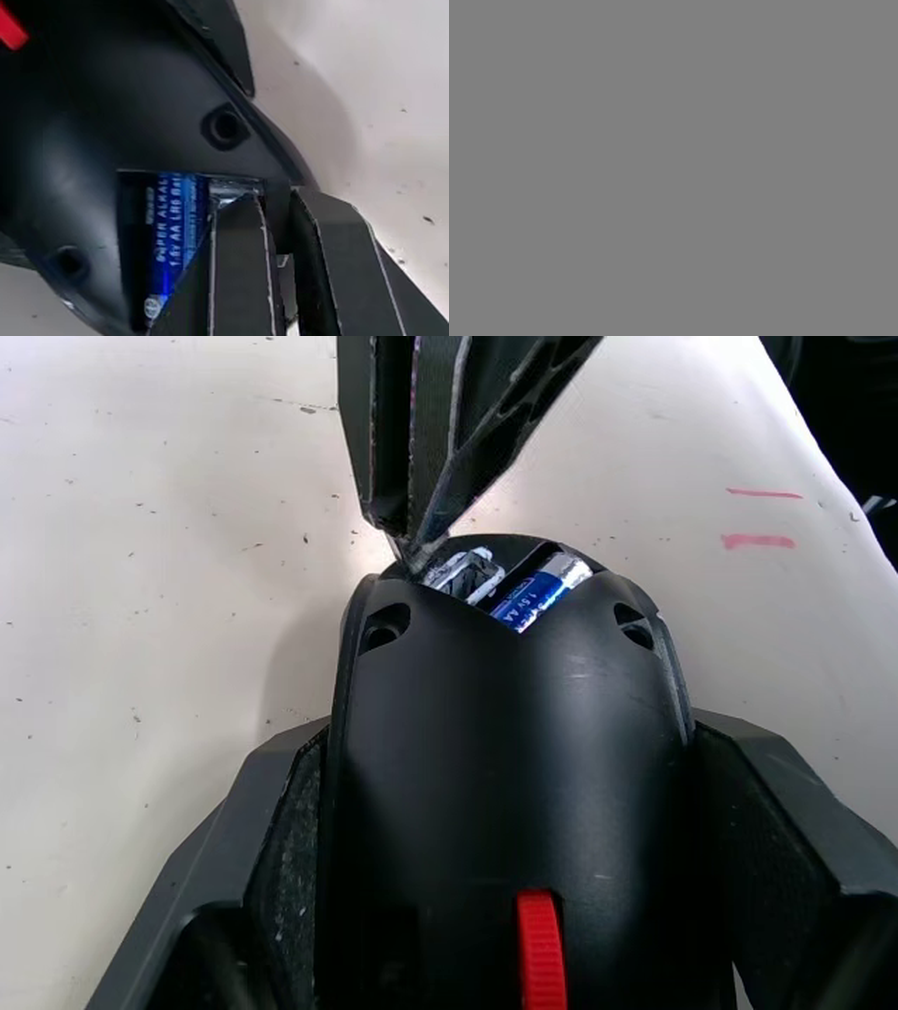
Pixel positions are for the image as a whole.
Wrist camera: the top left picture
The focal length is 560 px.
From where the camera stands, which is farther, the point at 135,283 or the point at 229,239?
the point at 135,283

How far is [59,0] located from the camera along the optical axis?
126 millimetres

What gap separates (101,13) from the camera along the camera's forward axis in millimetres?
124

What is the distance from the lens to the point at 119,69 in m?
0.121

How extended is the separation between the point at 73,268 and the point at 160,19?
0.058 metres

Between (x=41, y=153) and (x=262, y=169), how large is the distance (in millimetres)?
47

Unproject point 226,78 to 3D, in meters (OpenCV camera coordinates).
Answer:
(0.000, -0.020, 0.124)

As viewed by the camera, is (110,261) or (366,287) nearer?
(366,287)

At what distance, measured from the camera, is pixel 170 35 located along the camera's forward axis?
124 millimetres

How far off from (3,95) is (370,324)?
0.095 metres

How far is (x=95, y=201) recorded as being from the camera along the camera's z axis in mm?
118

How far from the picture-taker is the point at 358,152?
0.140 meters

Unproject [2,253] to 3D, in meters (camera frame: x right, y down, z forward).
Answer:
(-0.050, 0.019, 0.125)

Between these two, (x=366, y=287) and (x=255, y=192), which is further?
(x=255, y=192)

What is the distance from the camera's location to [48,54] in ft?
0.402

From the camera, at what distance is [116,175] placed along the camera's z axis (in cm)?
11.7

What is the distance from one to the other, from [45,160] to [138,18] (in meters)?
0.037
